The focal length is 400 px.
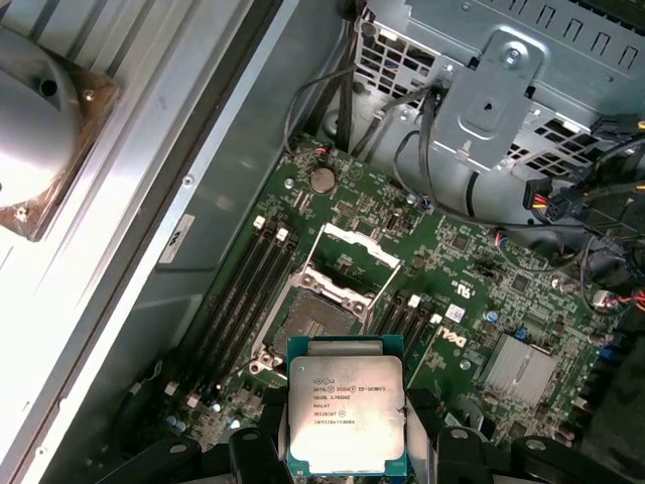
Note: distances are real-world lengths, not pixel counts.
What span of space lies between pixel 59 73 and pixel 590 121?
404 millimetres

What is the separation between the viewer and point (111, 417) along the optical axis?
0.27 metres

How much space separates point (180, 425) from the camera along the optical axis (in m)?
0.32

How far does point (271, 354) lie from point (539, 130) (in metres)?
0.26

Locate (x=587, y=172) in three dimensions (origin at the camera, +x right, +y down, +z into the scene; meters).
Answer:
(0.161, -0.045, 0.240)

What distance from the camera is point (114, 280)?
181 mm

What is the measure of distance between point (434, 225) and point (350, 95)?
0.430 ft

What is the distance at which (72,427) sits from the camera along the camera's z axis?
21.7 cm

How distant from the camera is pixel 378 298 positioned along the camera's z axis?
323mm

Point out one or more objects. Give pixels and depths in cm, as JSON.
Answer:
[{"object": "green motherboard", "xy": [474, 262], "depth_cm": 32.3}]

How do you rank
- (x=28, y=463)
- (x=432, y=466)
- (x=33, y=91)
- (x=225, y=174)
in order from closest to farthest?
(x=432, y=466) → (x=28, y=463) → (x=225, y=174) → (x=33, y=91)

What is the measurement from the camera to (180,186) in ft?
0.60

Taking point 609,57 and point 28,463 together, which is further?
point 609,57

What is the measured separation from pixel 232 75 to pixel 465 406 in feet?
0.95

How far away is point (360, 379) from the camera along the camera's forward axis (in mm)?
143

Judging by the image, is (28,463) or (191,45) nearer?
(28,463)

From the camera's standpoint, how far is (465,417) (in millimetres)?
308

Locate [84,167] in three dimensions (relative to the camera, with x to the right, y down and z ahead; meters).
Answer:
(-0.209, -0.069, 0.346)
